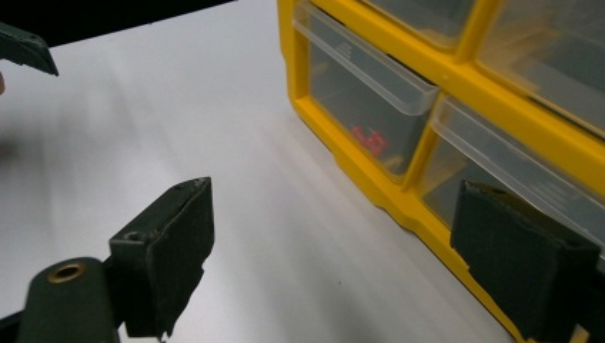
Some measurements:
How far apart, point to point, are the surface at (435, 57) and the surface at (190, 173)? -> 19.5cm.
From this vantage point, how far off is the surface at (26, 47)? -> 18.9cm.
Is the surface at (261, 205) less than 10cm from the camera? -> No.
